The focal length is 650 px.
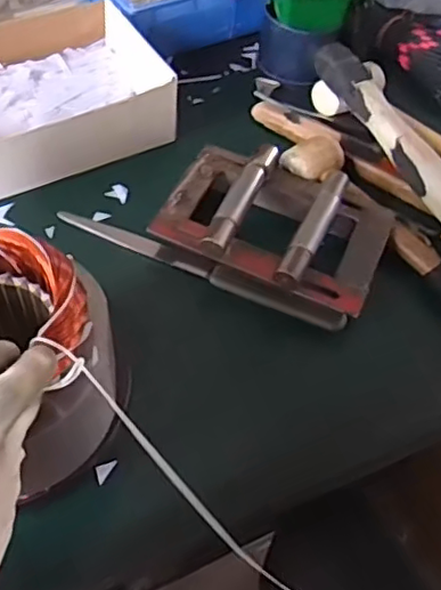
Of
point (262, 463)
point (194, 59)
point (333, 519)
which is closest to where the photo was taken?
point (262, 463)

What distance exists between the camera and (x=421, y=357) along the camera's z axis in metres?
0.581

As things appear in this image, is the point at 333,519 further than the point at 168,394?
Yes

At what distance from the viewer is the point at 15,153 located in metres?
0.591

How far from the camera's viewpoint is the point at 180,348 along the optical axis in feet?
1.927

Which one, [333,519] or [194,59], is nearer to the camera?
[333,519]

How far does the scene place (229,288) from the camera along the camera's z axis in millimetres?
578

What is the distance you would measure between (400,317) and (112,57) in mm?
421

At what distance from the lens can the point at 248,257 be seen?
56.3 centimetres

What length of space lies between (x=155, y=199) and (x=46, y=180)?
0.357 ft

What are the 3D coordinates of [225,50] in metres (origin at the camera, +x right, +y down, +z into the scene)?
(0.005, -0.311, 0.804)

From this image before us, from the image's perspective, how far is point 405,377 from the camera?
583 mm

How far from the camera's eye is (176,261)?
1.997 feet

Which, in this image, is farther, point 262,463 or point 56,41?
point 56,41

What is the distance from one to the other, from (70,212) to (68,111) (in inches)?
4.40

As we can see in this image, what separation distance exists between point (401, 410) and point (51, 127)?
408mm

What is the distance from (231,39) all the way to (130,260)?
0.380 m

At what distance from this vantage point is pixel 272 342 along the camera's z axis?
606 mm

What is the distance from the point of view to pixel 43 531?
0.449 m

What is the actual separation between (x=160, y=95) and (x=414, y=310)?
0.320 metres

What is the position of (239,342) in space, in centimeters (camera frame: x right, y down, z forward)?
(1.7, 4.3, 59.8)

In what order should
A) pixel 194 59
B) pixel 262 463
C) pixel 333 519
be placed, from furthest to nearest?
pixel 194 59 > pixel 333 519 > pixel 262 463

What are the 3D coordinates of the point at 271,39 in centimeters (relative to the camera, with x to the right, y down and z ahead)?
(5.8, -29.6, 73.4)
